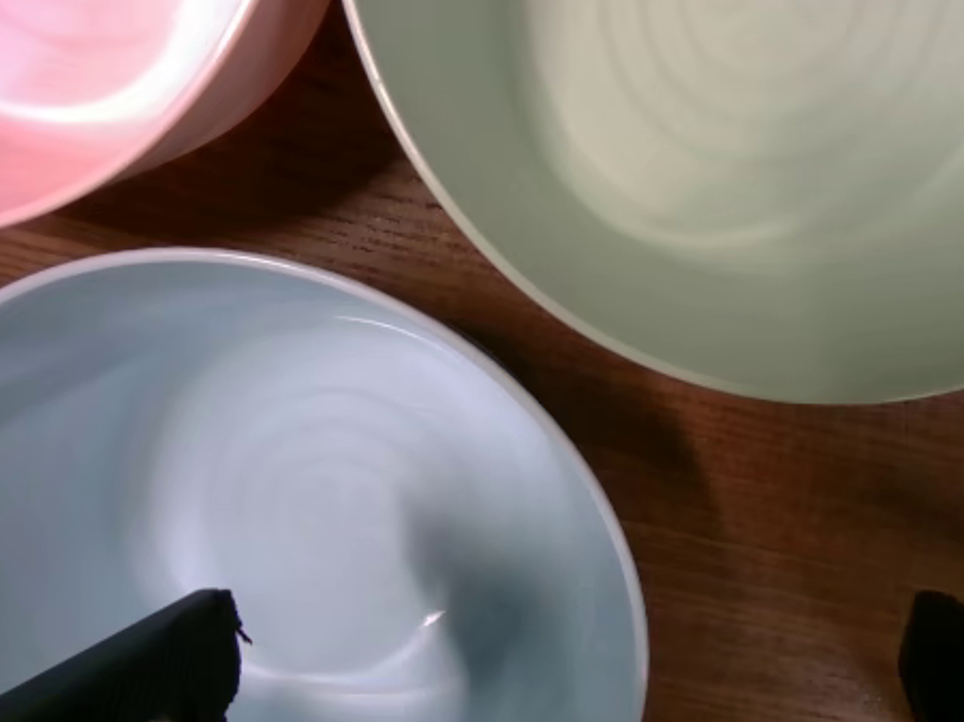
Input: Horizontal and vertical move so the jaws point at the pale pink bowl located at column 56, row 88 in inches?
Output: Left: 3.7 inches / up: 2.6 inches
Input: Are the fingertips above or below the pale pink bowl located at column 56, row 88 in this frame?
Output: Below
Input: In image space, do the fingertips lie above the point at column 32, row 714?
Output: Yes
